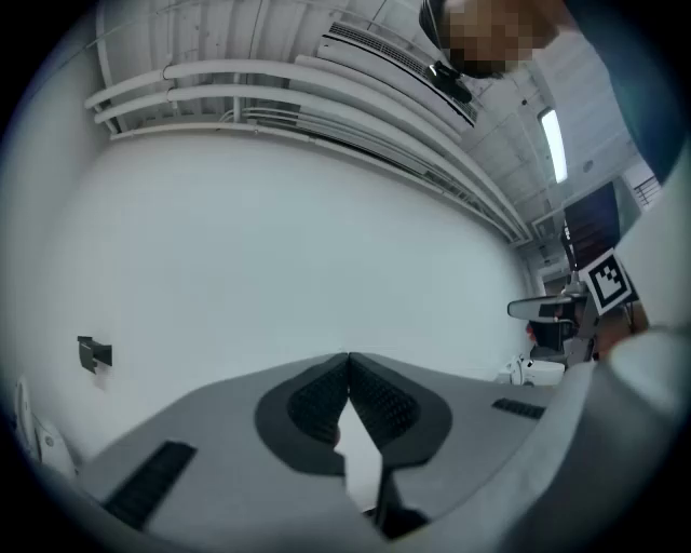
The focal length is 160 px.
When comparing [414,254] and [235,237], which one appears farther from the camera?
[414,254]

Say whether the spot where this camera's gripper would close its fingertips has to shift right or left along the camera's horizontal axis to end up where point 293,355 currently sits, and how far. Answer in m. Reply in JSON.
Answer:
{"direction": "left", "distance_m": 0.214}

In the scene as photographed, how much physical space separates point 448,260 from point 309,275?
1055 mm

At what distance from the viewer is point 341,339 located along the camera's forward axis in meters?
0.650

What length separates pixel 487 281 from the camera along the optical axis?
4.436 feet

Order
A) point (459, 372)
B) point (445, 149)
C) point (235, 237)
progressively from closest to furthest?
point (235, 237), point (459, 372), point (445, 149)

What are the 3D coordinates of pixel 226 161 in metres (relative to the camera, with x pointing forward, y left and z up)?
(0.693, 0.697, 0.646)

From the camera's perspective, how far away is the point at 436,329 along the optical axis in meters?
0.870

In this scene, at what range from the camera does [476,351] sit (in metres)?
0.977

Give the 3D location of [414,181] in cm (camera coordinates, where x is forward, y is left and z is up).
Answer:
(133.7, -62.2, 85.6)

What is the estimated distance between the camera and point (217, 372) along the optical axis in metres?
0.434

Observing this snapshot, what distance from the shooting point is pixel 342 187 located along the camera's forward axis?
3.101 feet

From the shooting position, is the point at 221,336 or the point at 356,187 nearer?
the point at 221,336

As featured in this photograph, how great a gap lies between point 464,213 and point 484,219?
2.299 feet

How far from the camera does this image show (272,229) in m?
0.687

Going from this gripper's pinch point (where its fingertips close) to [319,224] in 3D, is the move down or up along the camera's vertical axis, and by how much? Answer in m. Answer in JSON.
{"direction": "up", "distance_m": 0.303}

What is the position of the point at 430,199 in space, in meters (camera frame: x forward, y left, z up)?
(1.346, -0.774, 0.696)

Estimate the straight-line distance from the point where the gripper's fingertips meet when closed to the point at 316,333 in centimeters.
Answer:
55.9

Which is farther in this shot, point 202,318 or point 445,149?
point 445,149

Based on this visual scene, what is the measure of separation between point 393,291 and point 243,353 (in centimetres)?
73.3

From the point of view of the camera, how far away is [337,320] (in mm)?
670

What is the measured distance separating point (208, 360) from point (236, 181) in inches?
32.81

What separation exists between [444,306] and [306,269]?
0.889 m

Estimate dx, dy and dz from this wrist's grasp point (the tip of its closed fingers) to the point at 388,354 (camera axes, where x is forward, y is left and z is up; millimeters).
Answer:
(596, -184, -331)

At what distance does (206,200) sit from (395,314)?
1.097 meters

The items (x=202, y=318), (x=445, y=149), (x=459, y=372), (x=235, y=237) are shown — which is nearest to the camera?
(x=202, y=318)

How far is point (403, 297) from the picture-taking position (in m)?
0.844
